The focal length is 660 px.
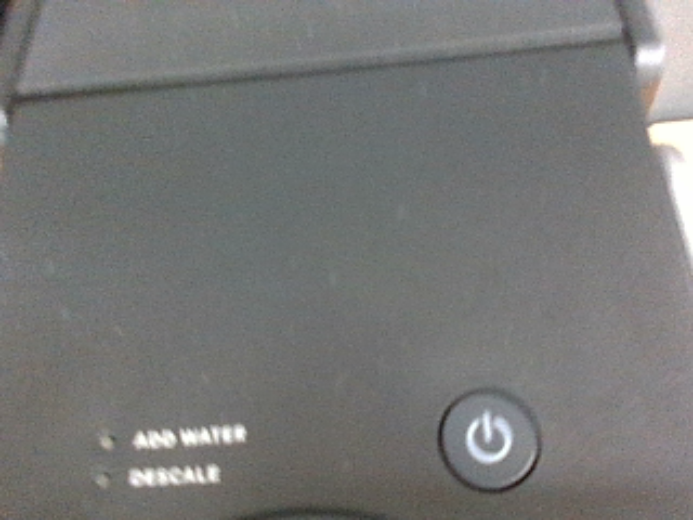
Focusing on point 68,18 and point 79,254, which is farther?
point 68,18

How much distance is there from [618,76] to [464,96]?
0.97 inches

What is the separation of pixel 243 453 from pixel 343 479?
0.01 m

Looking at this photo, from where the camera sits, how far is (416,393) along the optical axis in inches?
3.44

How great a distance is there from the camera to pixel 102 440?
0.292 ft

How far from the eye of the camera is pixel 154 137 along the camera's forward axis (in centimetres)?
11.3

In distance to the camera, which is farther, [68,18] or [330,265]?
[68,18]

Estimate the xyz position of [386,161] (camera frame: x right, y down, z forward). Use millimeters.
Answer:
(5, -16, 105)

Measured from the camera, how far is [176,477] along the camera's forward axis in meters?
0.09

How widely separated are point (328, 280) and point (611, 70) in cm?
5.8

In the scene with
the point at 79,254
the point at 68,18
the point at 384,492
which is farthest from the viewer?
the point at 68,18

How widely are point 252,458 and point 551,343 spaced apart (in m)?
0.04

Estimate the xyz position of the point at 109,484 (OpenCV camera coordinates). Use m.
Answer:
(-0.032, 0.029, 0.087)

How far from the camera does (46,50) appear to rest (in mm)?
125

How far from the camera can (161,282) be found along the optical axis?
0.10 metres

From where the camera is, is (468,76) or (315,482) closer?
(315,482)

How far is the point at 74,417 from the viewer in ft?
0.30

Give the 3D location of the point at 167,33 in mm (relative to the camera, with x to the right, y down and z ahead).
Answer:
(-35, -42, 124)

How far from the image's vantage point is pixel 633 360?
8.7 cm

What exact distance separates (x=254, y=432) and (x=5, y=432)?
0.04 m

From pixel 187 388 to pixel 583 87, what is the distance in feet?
0.25

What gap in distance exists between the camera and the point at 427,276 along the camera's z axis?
0.311 ft

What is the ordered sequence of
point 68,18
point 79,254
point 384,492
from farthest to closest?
1. point 68,18
2. point 79,254
3. point 384,492
